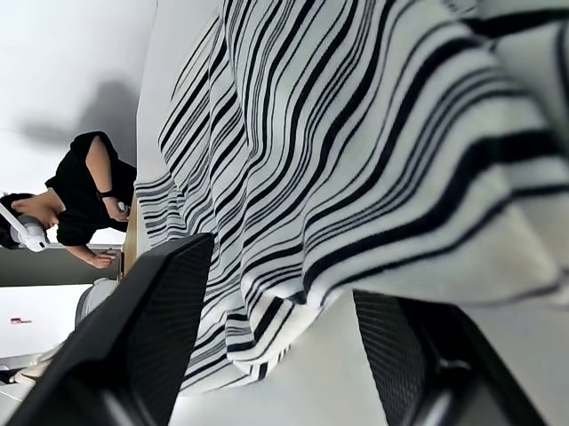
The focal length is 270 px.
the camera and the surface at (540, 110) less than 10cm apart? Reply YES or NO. YES
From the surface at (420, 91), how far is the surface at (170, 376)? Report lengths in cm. Somewhere around 10.4cm.
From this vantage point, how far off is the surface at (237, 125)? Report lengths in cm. Roughly 17.5cm.
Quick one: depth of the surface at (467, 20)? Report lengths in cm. I'd say 7.5cm.
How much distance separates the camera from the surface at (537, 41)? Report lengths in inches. Roughly 2.5in.
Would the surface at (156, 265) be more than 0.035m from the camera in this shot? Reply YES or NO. YES
